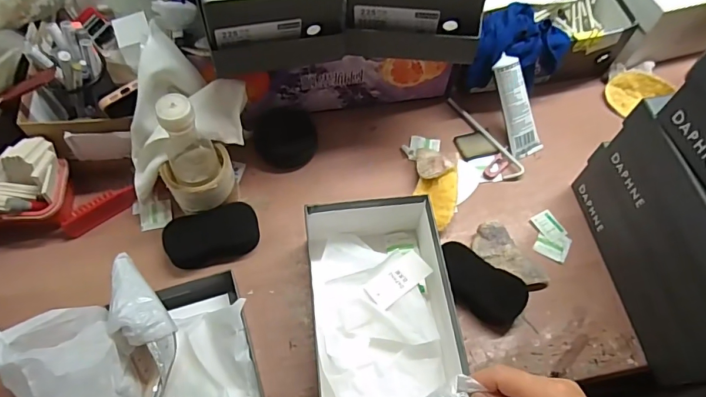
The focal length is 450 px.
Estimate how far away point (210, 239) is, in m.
0.587
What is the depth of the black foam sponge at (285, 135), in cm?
69.1
